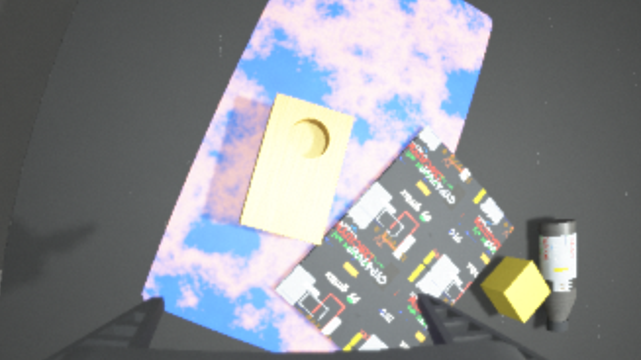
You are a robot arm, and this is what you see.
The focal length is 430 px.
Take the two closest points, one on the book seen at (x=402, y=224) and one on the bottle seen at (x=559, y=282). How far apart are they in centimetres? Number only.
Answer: 4
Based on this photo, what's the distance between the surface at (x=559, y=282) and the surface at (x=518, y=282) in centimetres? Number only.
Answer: 7
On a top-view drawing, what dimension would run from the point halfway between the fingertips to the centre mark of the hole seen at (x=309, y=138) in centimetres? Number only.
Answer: 11
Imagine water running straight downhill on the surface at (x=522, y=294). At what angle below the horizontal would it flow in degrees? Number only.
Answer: 1
